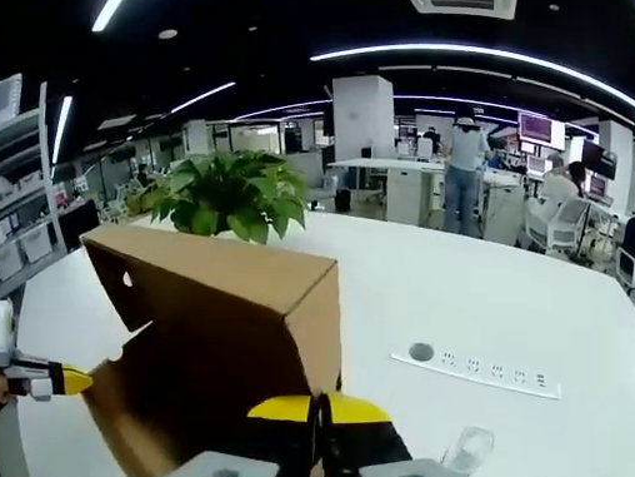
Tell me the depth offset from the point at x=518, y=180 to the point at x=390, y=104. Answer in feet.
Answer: 8.5 feet more distance.
